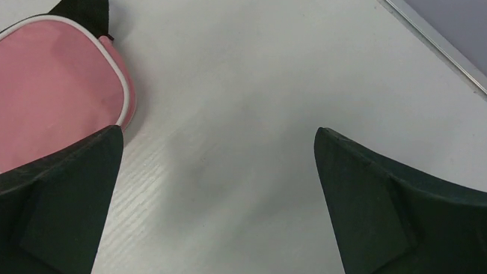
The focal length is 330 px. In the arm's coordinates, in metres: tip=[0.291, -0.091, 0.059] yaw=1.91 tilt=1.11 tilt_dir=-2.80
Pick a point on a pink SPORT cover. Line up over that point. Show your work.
Pink SPORT cover: pixel (36, 90)
Going straight down, the gripper lands at: (218, 146)
Offset right in the picture ≈ -0.126 m
Offset up in the picture ≈ 0.036 m
Picture right, in the arm's axes = (cos(yaw), sin(yaw)) = (cos(1.91), sin(1.91)) = (-0.333, 0.943)
Picture up, in the arm's axes = (-sin(yaw), cos(yaw)) = (-0.943, -0.333)
Move = offset right × picture right + offset up × picture up = -0.126 × (-0.333, 0.943) + 0.036 × (-0.943, -0.333) = (0.008, -0.131) m
Target = tip + move = (0.291, -0.091) + (0.008, -0.131) = (0.299, -0.222) m
Length of the move = √(0.008² + (-0.131)²) = 0.131 m
Lined up to begin with (within 0.02 m)? 0.131 ≥ 0.02, so no
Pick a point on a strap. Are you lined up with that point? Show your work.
Strap: pixel (82, 7)
Going straight down, the gripper lands at: (218, 146)
Offset right in the picture ≈ -0.092 m
Offset up in the picture ≈ 0.091 m
Picture right, in the arm's axes = (cos(yaw), sin(yaw)) = (cos(1.91), sin(1.91)) = (-0.333, 0.943)
Picture up, in the arm's axes = (-sin(yaw), cos(yaw)) = (-0.943, -0.333)
Move = offset right × picture right + offset up × picture up = -0.092 × (-0.333, 0.943) + 0.091 × (-0.943, -0.333) = (-0.055, -0.117) m
Target = tip + move = (0.291, -0.091) + (-0.055, -0.117) = (0.236, -0.208) m
Length of the move = √((-0.055)² + (-0.117)²) = 0.129 m
Lined up (within 0.02 m)? 0.129 ≥ 0.02, so no
